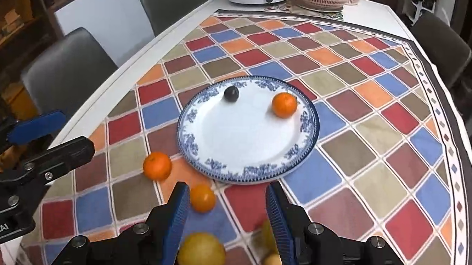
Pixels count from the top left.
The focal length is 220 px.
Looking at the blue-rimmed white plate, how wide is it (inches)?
8.4
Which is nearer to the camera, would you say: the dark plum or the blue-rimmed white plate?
blue-rimmed white plate
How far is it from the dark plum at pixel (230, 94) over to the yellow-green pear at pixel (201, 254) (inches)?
10.1
